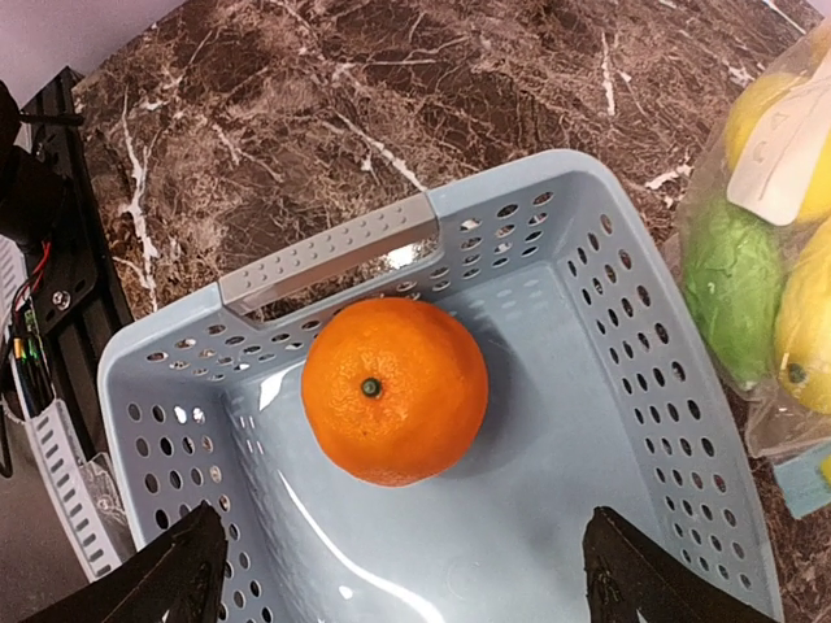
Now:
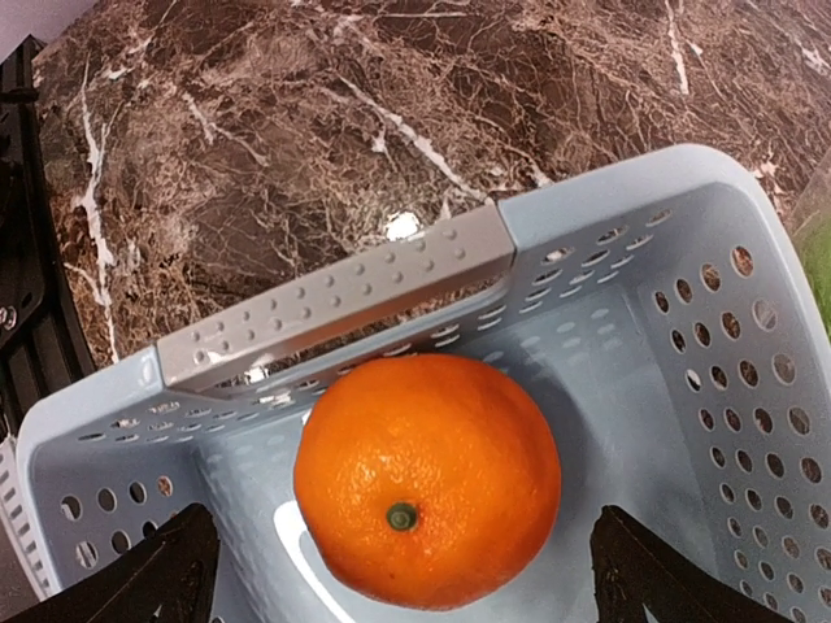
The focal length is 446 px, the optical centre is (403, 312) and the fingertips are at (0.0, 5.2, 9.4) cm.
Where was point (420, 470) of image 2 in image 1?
[383, 356]
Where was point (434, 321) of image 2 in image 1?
[396, 275]
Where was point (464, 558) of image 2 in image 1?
[411, 418]
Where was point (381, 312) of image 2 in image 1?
[358, 257]
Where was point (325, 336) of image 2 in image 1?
[325, 275]
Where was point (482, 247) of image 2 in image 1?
[416, 215]
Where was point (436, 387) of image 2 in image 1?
[394, 310]
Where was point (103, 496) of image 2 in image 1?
[156, 410]
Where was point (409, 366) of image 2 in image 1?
[380, 301]
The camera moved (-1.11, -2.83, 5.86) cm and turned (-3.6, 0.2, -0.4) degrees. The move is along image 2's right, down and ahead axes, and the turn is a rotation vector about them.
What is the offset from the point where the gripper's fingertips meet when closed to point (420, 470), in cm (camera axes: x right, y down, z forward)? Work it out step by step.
Match in image 1: (383, 356)
Lens distortion: small
Without the rotation = (383, 356) rotated by (3.6, -0.2, 0.4) degrees = (381, 328)
Shift in y = 328 - 470 = -142 px
Pixels from centre = 328 - 312 = 16 px
Depth = (focal length × move down - pixels from centre × move ahead) / shift = (446 × (-2.83) - 16 × 5.86) / (-142) = (-1262.18 - 93.76) / (-142) = -1355.94 / (-142) = 9.5 cm
Right of the camera = (x - centre x) × depth / focal length = (420 - 403) × 9.5 / 446 = 0.4 cm
Down from the camera = (y - centre y) × depth / focal length = (470 - 312) × 9.5 / 446 = 3.4 cm
From the fingertips = (right, down, depth) - fingertips = (0.4, 3.4, 9.5) - (0.0, 5.2, 9.4) = (0.4, -1.8, 0.1) cm
Would the fingertips close on that exact spot? maybe
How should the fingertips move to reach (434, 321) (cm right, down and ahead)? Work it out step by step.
Match in image 1: (396, 275)
Lens distortion: small
Without the rotation = (396, 275) rotated by (3.6, -0.2, 0.4) degrees = (395, 247)
Shift in y = 247 - 321 = -74 px
Pixels from centre = 247 - 312 = -65 px
Depth = (focal length × move down - pixels from centre × move ahead) / shift = (446 × (-2.83) - (-65) × 5.86) / (-74) = (-1262.18 - (-380.9)) / (-74) = -881.28 / (-74) = 11.9 cm
Right of the camera = (x - centre x) × depth / focal length = (434 - 403) × 11.9 / 446 = 0.8 cm
Down from the camera = (y - centre y) × depth / focal length = (321 - 312) × 11.9 / 446 = 0.2 cm
From the fingertips = (right, down, depth) - fingertips = (0.8, 0.2, 11.9) - (0.0, 5.2, 9.4) = (0.8, -5.0, 2.5) cm
Would the fingertips close on that exact spot? no
